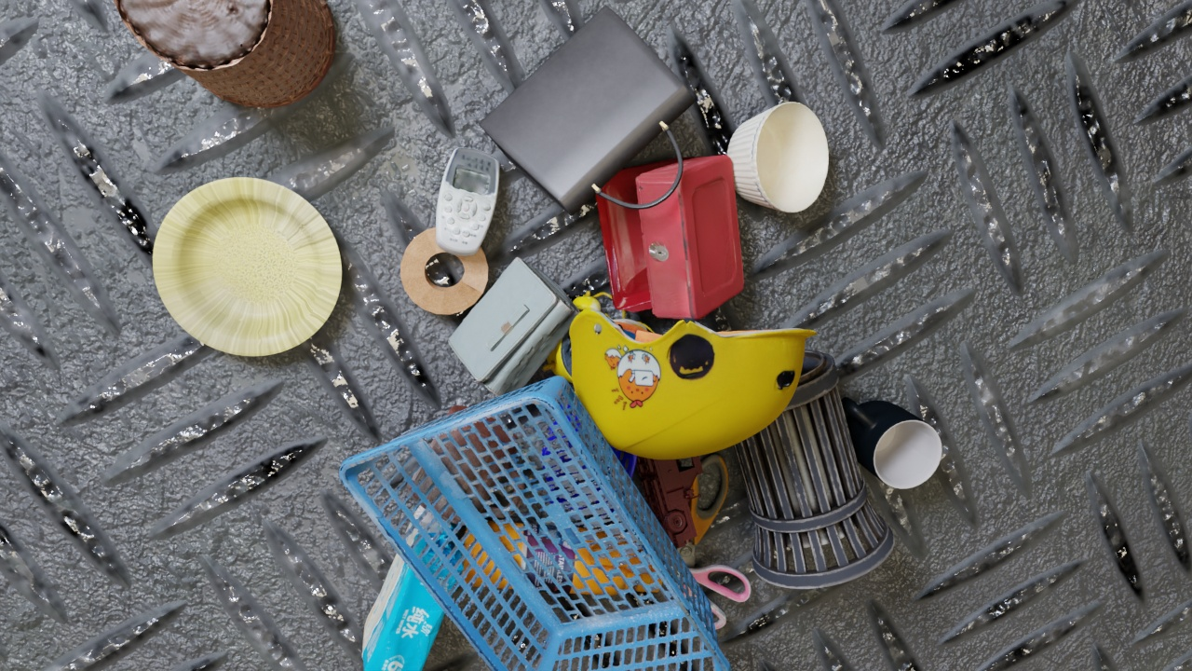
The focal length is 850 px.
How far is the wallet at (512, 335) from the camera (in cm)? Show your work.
Edge pixels: (552, 281), (474, 379)
Actual span across the view ≈ 13.5 cm
Span in the image = sqrt((552 - 474)^2 + (379 - 281)^2) = 125 px
Distance from the camera = focal length * actual span / span in the image = 850 * 13.5 / 125 = 91.8 cm
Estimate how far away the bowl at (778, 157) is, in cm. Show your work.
Edge pixels: (787, 101), (787, 213)
Actual span across the view ≈ 12.1 cm
Span in the image = 213 - 101 = 112 px
Distance from the camera = focal length * actual span / span in the image = 850 * 12.1 / 112 = 91.8 cm
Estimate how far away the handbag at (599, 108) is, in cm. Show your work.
Edge pixels: (524, 172), (654, 50)
Actual span across the view ≈ 17.7 cm
Span in the image = sqrt((654 - 524)^2 + (172 - 50)^2) = 178 px
Distance from the camera = focal length * actual span / span in the image = 850 * 17.7 / 178 = 84.5 cm
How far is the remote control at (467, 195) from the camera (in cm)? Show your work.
Edge pixels: (479, 150), (454, 255)
Actual span across the view ≈ 11.4 cm
Span in the image = sqrt((479 - 454)^2 + (255 - 150)^2) = 108 px
Distance from the camera = focal length * actual span / span in the image = 850 * 11.4 / 108 = 89.7 cm
